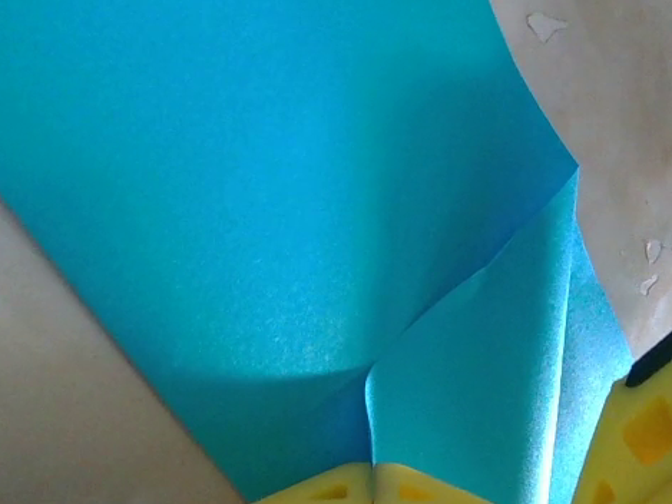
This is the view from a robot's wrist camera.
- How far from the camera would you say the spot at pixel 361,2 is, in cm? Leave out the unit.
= 10.0
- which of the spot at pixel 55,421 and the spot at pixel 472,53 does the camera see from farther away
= spot at pixel 472,53
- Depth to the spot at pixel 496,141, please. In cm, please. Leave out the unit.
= 11.9
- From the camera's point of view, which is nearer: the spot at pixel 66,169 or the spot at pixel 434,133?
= spot at pixel 66,169
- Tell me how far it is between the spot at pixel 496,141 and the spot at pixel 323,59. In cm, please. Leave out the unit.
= 4.4
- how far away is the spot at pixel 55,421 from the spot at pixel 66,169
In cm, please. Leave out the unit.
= 3.1
